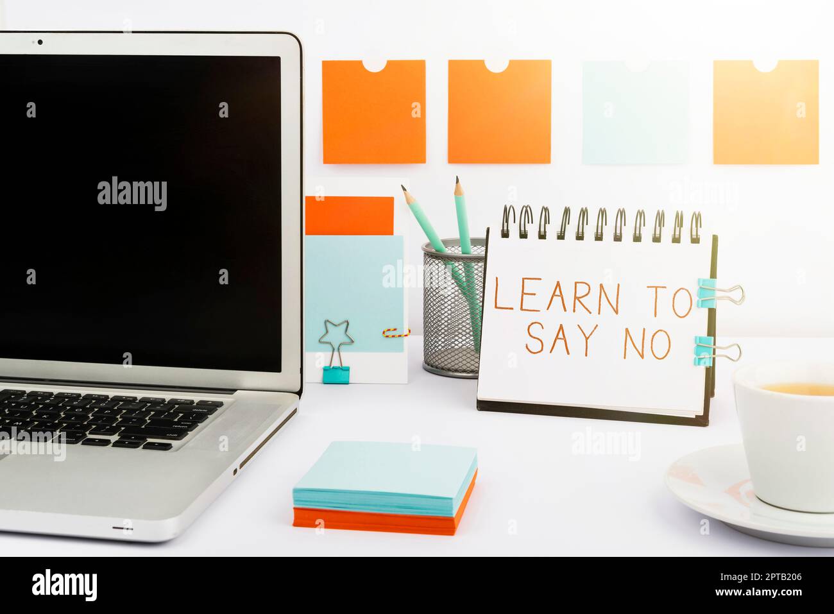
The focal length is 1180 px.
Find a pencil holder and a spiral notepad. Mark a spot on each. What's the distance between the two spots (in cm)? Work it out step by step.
Pencil holder: at (453, 308), depth ≈ 85.0 cm
Spiral notepad: at (600, 315), depth ≈ 75.7 cm
Gap in the image plane ≈ 9.2 cm
Depth gap = 85.0 - 75.7 = 9.3 cm
Straight-line distance = sqrt(gap in the image plane^2 + depth gap^2) = sqrt(9.2^2 + 9.3^2) = 13.1 cm
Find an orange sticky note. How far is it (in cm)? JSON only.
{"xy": [374, 113], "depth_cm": 96.8}
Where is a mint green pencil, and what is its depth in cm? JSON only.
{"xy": [466, 250], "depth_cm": 85.2}
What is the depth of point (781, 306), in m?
0.976
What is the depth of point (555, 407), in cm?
75.4
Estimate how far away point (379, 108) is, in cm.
96.6
